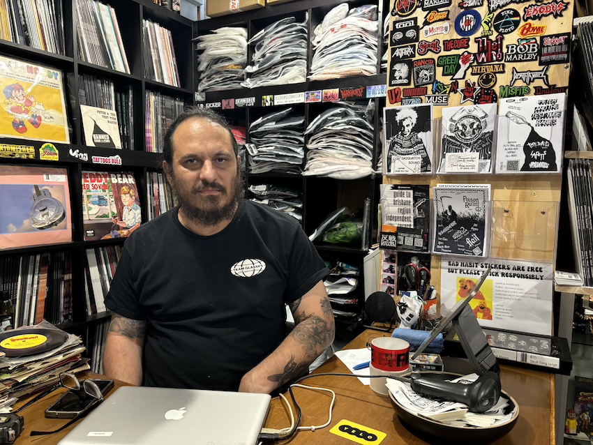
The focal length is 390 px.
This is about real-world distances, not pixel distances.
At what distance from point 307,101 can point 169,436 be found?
1.91m

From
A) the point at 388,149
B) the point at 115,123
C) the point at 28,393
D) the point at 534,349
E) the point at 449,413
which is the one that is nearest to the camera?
the point at 449,413

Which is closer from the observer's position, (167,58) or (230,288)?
(230,288)

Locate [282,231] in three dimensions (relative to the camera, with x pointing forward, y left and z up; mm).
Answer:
(1459, 51, -33)

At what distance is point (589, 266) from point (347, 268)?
1.19 metres

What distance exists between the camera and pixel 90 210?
2.15 m

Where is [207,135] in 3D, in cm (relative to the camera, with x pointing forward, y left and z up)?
(138, 31, 31)

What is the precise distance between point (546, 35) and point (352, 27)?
1.07 m

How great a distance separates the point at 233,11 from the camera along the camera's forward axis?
247cm

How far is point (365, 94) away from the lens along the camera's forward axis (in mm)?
2117

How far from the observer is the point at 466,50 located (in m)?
1.44

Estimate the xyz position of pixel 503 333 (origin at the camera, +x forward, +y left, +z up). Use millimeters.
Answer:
(1355, -716, -383)

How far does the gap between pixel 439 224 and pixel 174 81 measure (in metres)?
2.04

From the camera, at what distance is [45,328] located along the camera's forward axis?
1236 mm

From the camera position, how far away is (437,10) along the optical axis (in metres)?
1.48

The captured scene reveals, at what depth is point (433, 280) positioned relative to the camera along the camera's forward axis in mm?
1537

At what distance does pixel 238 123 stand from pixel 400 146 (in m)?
1.60

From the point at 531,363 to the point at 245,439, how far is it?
91 cm

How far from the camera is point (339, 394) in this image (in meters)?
1.05

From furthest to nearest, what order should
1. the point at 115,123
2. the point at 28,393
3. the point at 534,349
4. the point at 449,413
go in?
the point at 115,123
the point at 534,349
the point at 28,393
the point at 449,413

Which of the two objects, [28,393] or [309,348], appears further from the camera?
[309,348]

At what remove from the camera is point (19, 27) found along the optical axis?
1871 millimetres
